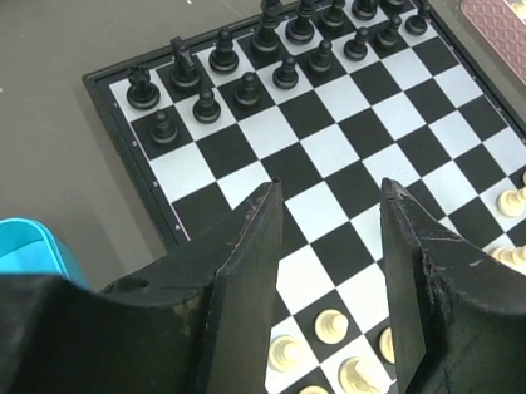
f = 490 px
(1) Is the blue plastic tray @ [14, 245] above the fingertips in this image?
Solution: No.
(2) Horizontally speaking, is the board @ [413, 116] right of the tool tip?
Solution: Yes.
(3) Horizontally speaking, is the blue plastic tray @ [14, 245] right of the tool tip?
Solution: No.
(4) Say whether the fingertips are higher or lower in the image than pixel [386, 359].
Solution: In the image, the fingertips appear higher than pixel [386, 359].
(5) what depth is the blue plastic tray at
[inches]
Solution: 12 inches from the camera.
